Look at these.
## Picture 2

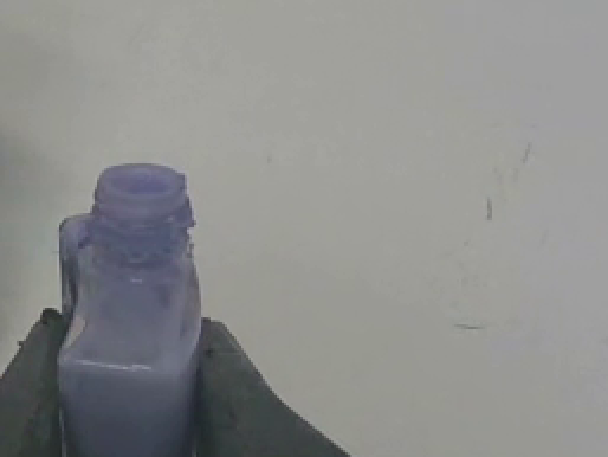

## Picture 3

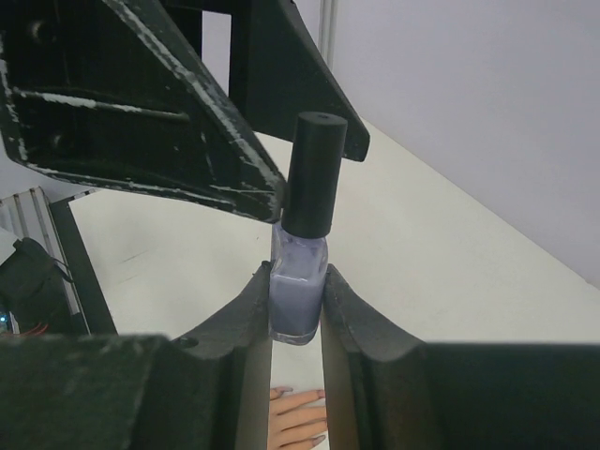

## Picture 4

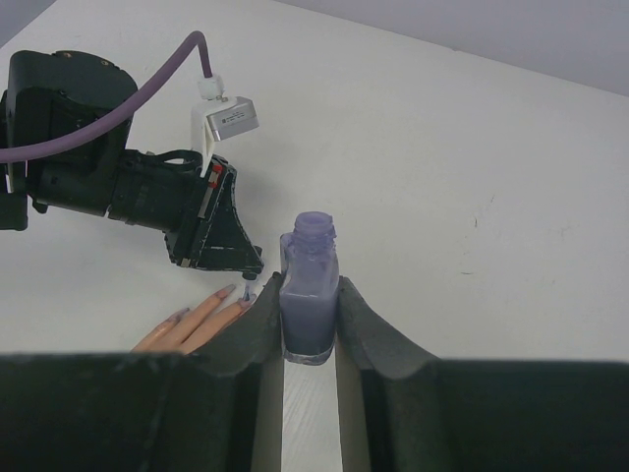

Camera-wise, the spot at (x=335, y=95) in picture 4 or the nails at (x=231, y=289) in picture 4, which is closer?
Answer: the nails at (x=231, y=289) in picture 4
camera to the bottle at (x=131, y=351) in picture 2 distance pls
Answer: The depth is 4.6 inches.
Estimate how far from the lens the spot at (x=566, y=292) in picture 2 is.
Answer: Close to 19.1 inches.
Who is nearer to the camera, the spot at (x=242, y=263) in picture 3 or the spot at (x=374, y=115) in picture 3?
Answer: The spot at (x=242, y=263) in picture 3 is in front.
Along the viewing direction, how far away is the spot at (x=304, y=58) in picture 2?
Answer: Around 21.1 inches.
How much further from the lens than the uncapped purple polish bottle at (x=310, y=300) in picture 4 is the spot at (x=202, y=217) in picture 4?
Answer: Something like 8.5 inches.
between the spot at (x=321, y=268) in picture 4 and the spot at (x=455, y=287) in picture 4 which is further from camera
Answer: Farther: the spot at (x=455, y=287) in picture 4
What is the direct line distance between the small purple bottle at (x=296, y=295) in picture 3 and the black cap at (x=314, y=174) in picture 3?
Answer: Estimated: 1.4 inches.
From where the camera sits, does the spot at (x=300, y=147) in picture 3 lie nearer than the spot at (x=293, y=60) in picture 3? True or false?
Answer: true
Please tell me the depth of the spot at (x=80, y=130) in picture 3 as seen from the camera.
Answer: It's 4.5 inches away.
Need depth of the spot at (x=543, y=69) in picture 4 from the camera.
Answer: It's roughly 22.0 inches from the lens.
